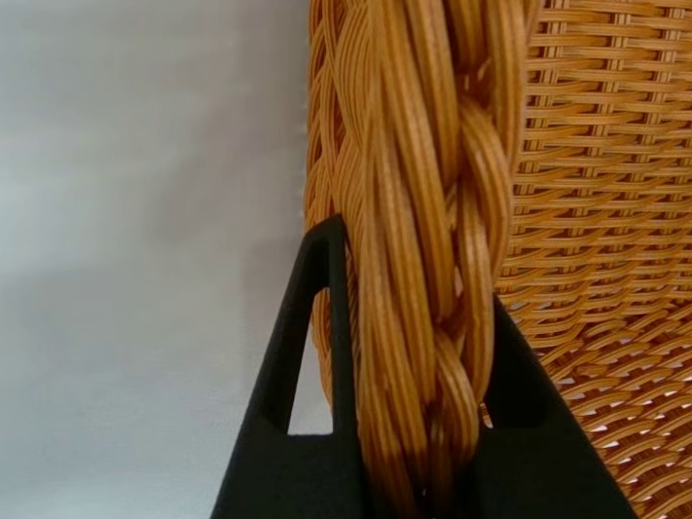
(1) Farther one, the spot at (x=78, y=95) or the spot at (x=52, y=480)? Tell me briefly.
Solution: The spot at (x=52, y=480), I'd say.
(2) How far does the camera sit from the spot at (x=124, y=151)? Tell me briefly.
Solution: Roughly 13.9 centimeters from the viewpoint.
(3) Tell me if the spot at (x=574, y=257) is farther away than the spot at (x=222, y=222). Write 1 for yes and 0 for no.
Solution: 1
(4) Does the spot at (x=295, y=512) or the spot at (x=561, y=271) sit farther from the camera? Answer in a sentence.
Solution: The spot at (x=561, y=271), it's more distant.
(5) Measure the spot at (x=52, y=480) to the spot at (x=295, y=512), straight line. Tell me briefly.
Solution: ~11.9 centimeters
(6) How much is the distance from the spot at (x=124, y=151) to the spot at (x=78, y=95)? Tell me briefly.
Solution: Around 1.5 centimeters.
